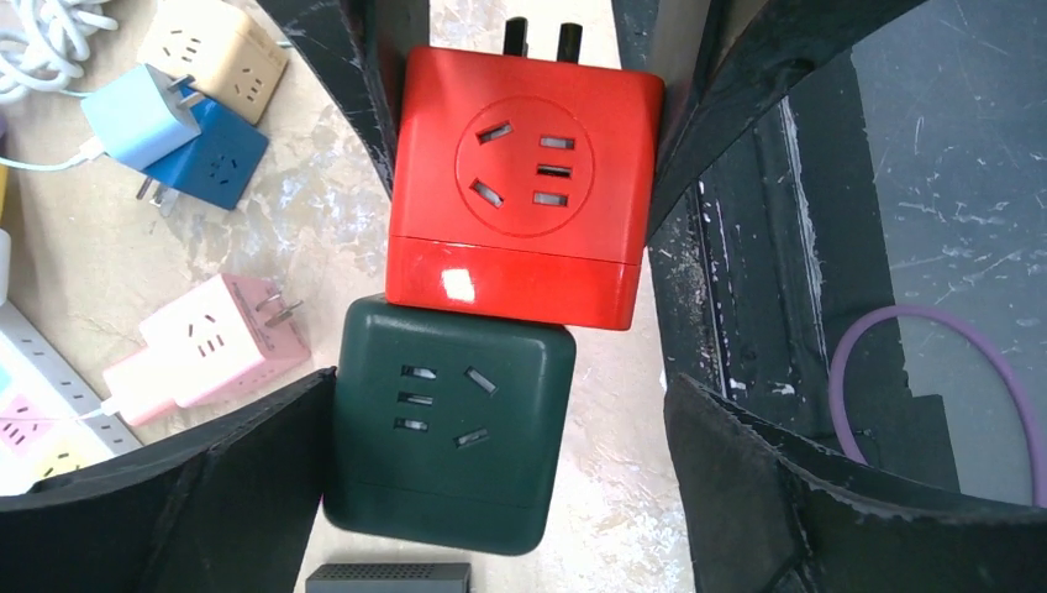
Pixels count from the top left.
Checking: how far is the pale blue plug near (136, 110) from my camera right now, in inches?

About 11.4 in.

How about the pale blue plug near (136, 110), does it exceed 1 in across?

Yes.

Looking at this photo, what's the depth of the long white power strip near (48, 447), in inches?

About 13.3 in.

How long would a straight line from the pale blue plug near (136, 110) to the long white power strip near (48, 447) be, in inches?

About 8.9 in.

